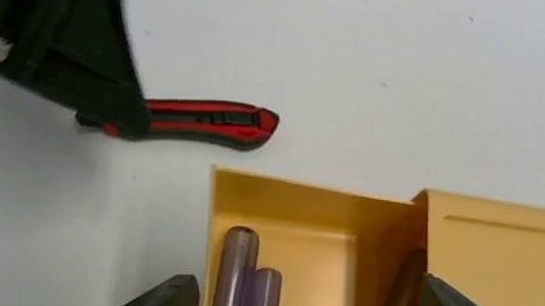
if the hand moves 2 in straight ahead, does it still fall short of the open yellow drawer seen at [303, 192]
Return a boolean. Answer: true
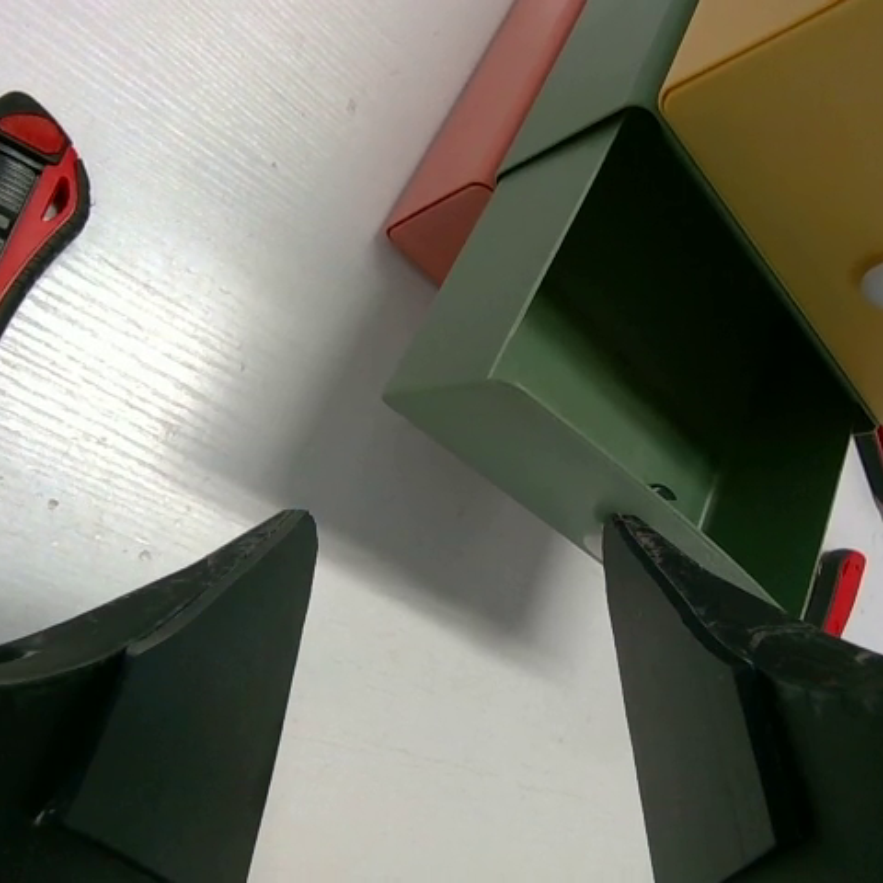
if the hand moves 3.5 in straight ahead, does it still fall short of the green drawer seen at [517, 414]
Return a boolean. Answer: false
